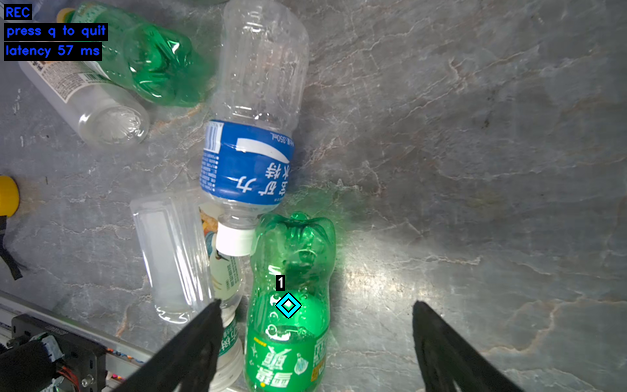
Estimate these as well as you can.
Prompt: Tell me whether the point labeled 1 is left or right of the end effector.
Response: Horizontally, the point labeled 1 is offset from the gripper to the left.

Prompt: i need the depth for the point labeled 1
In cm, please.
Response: The point labeled 1 sits 14.2 cm from the camera.

